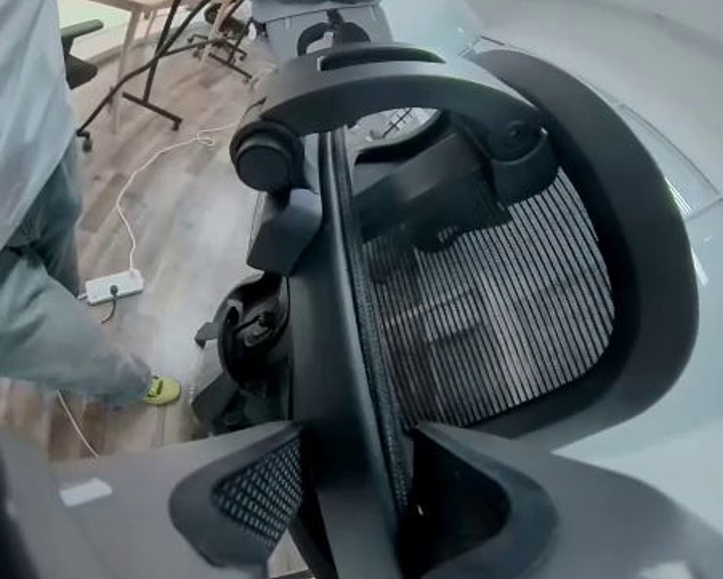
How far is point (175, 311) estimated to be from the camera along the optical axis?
107.3cm

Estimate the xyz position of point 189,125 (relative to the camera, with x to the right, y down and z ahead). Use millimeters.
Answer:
(-1396, -1359, 1564)

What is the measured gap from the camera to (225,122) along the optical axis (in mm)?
1849

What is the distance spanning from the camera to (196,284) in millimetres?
1207

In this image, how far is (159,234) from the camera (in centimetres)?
115.4

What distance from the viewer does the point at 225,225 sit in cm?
147.9

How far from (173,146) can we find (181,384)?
5.411ft

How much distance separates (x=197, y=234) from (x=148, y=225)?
300mm

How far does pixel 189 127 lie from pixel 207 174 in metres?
0.56

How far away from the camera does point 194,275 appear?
1.22 metres

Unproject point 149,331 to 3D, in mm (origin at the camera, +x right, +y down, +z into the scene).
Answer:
(-1026, 184, 952)

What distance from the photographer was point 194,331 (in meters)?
1.10

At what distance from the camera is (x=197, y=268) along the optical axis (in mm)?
1247

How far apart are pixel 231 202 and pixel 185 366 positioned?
3.765ft

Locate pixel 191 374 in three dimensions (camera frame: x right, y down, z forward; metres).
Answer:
(-0.830, 0.400, 1.002)

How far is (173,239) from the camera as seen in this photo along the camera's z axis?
120.9 cm

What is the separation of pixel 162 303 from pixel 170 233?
44.3 centimetres
